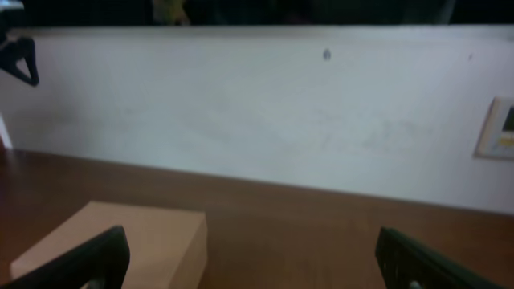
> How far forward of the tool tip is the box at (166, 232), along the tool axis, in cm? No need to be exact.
Roughly 20 centimeters.
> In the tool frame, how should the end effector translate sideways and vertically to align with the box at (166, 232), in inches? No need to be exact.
You'd move 5 inches to the left and 8 inches down.
